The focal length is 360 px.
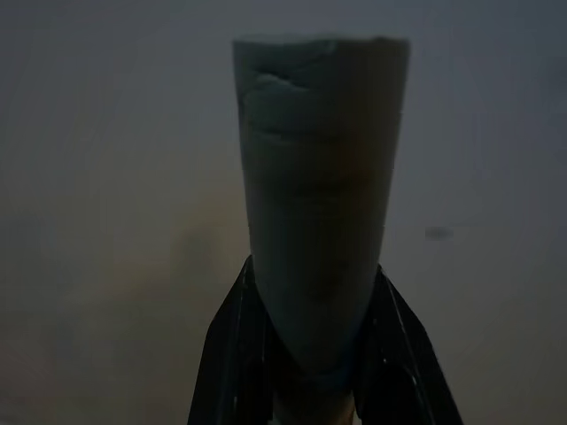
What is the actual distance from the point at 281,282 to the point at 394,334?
2.5cm

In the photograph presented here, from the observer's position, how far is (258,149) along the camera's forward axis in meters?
0.057

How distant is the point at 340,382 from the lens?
0.074 metres

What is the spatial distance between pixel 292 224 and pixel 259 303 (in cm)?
2.3

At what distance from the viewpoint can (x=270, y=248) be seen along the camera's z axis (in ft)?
0.200

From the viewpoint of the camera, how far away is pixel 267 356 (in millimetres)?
66

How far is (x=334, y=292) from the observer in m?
0.063

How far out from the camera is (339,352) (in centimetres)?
7.0

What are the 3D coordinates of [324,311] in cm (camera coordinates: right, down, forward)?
(0.7, 1.8, 6.5)

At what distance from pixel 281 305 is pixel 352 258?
1.6cm

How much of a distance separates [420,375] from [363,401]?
15mm

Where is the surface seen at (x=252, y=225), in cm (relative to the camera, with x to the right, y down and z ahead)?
(-0.6, 0.2, 6.4)

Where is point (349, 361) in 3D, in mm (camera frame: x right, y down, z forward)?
(13, 30, 72)

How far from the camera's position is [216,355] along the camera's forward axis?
64 mm

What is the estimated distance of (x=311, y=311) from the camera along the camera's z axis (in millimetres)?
65

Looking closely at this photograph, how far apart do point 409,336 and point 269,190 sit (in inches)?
1.59

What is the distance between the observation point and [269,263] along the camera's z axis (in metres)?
0.063

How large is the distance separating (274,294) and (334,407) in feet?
0.110
